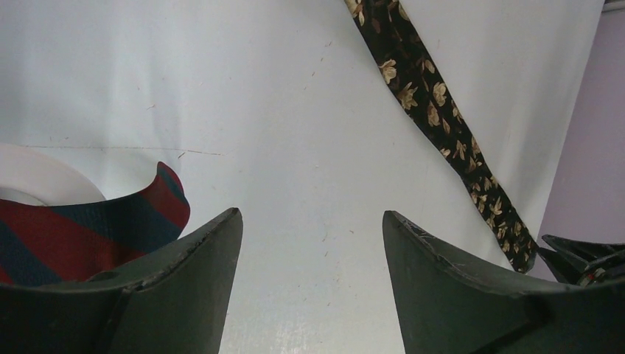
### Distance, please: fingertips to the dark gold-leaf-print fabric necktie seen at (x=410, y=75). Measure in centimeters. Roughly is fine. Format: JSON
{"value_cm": 24}

